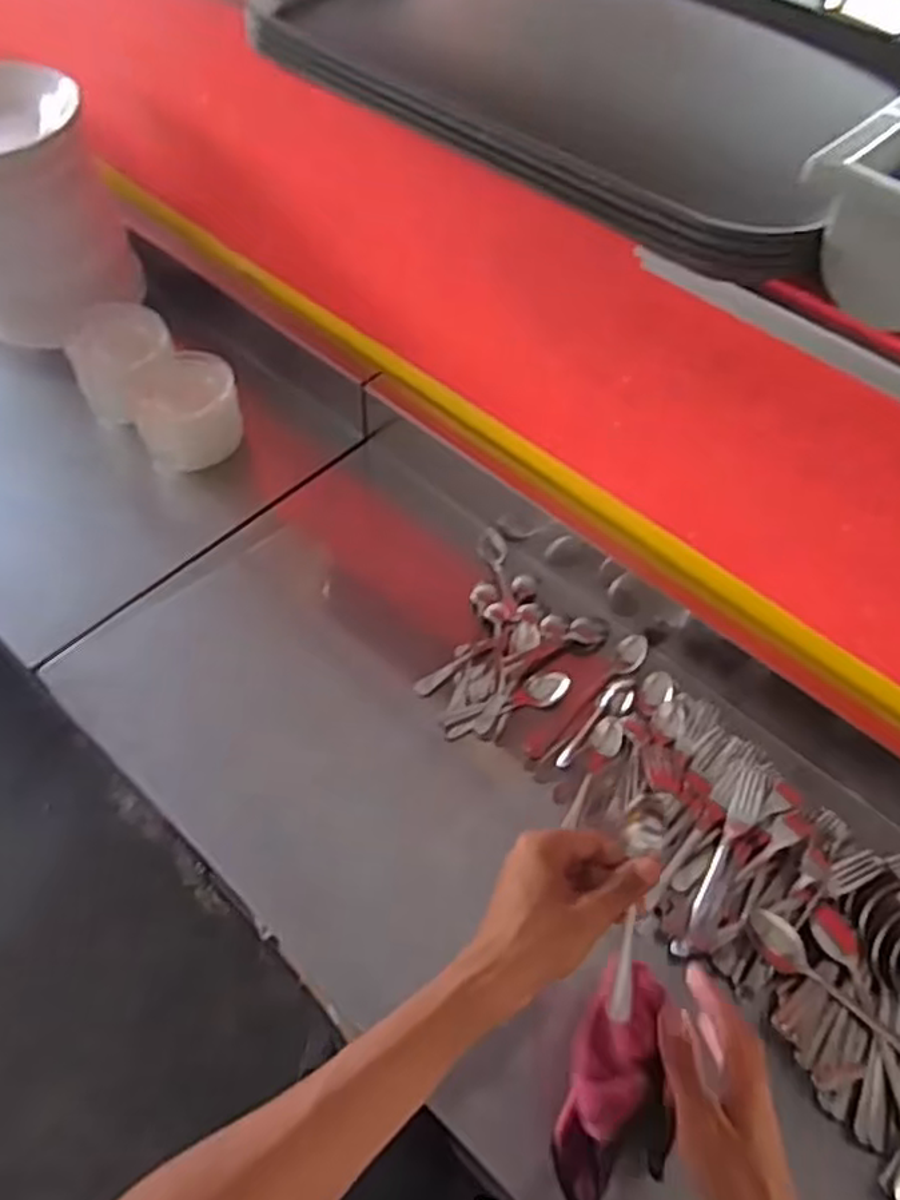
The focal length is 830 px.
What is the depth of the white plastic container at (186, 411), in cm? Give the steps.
Edge pixels: (186, 350), (186, 473)
Real size across the line of sight ~ 15.2 cm
Apparent size = 473 - 350 = 123 px
Depth = focal length * real size / apparent size = 830 * 15.2 / 123 = 102.6 cm
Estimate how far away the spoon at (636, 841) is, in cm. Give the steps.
Edge pixels: (648, 804), (612, 1020)
Real size across the line of sight ~ 13.5 cm
Apparent size = sqrt((648 - 612)**2 + (1020 - 804)**2) = 219 px
Depth = focal length * real size / apparent size = 830 * 13.5 / 219 = 51.2 cm
